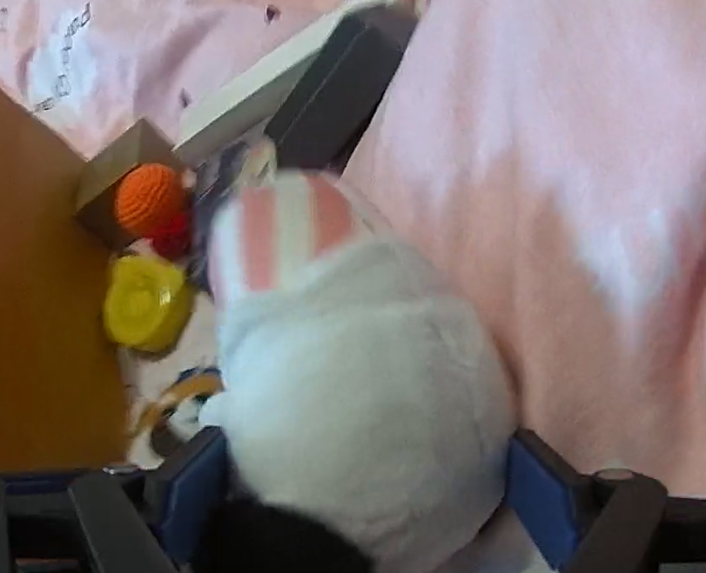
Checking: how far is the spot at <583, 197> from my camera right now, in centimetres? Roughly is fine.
approximately 14 cm

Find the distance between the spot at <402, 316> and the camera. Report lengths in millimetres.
approximately 134 mm

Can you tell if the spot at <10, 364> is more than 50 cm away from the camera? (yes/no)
no

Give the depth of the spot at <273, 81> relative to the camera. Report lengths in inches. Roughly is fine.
approximately 14 in

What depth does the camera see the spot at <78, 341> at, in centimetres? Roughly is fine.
approximately 33 cm

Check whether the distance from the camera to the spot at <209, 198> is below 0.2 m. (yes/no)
no

